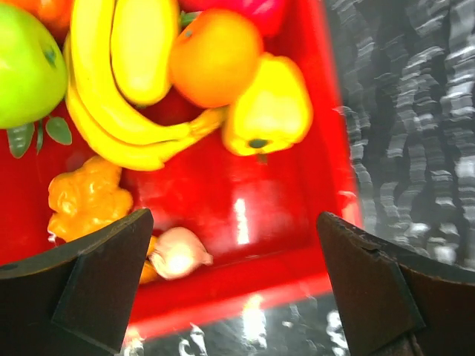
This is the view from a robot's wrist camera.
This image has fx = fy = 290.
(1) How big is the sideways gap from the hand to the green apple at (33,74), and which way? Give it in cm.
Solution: Looks like 13.3 centimeters left.
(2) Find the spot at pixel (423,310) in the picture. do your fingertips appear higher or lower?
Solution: The fingertips are higher in the picture.
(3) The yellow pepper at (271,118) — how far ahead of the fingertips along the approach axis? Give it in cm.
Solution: Still 11.7 centimeters.
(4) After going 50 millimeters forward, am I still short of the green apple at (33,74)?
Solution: yes
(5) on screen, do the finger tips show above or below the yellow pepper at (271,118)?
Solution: The finger tips appear below the yellow pepper at (271,118) in the photo.
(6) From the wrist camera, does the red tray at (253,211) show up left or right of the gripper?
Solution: It's right for the red tray at (253,211).
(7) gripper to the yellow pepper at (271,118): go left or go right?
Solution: Looks like right.
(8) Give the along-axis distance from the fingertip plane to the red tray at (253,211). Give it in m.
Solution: Something like 0.094 meters.
